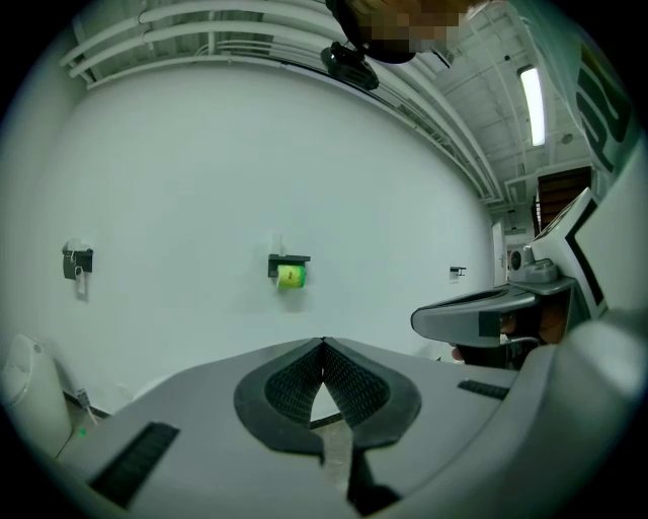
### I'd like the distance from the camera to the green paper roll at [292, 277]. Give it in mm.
582

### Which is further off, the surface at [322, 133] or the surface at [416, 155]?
surface at [416, 155]

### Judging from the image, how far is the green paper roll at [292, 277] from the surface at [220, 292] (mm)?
327

